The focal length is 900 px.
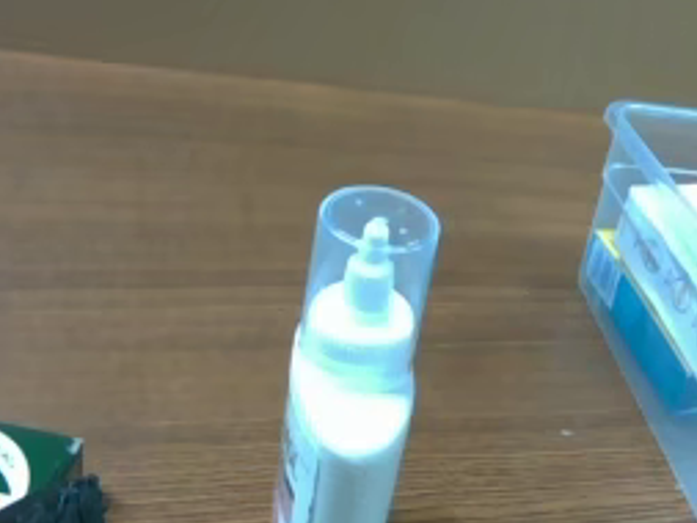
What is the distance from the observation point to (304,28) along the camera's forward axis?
0.60m

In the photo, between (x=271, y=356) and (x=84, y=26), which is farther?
(x=84, y=26)

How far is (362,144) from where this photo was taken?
1.839 feet

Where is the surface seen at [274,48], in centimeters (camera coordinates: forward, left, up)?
(60.6, 4.6, 14.1)

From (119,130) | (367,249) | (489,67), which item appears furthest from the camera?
(489,67)

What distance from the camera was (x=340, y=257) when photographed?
8.44 inches

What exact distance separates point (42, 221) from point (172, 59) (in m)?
0.19

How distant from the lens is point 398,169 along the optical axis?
541mm

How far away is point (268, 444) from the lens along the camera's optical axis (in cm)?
34.8

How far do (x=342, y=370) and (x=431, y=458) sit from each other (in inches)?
5.61

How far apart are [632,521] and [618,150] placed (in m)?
0.17

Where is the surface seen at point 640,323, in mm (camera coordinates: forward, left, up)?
(385, -130, -28)

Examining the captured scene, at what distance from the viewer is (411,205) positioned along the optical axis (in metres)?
0.23

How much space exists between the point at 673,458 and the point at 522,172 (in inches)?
9.89

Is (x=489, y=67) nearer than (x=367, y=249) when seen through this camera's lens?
No

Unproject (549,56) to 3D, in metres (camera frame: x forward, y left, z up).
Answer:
(0.628, -0.145, 0.149)

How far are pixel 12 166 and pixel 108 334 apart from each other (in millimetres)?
139

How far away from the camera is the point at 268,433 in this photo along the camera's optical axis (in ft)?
1.16

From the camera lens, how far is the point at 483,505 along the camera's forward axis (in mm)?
333

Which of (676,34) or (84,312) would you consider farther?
(676,34)

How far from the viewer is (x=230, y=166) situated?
0.51 m

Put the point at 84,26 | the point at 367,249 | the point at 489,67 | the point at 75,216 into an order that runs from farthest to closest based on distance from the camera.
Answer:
1. the point at 489,67
2. the point at 84,26
3. the point at 75,216
4. the point at 367,249
